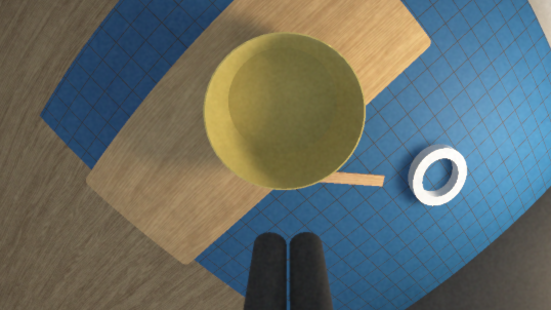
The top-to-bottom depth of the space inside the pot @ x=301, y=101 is 8.5 centimetres.
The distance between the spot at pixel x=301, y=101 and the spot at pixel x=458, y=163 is 30.2 centimetres.
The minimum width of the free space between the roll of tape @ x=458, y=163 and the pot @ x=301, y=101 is 15.1 centimetres.
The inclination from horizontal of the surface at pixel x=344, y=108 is 66°.
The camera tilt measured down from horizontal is 69°.
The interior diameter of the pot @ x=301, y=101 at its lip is 20.8 centimetres.
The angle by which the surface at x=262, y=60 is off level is 0°.
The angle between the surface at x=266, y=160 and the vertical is 24°.
